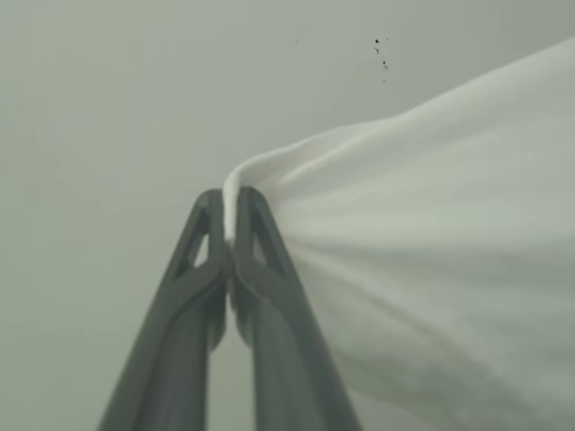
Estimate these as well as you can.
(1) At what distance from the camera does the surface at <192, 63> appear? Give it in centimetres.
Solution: 53.1
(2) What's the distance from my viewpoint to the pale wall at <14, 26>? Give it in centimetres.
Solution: 46.4
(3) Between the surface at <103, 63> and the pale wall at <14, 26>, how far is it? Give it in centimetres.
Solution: 9.7
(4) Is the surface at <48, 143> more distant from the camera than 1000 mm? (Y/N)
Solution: N.
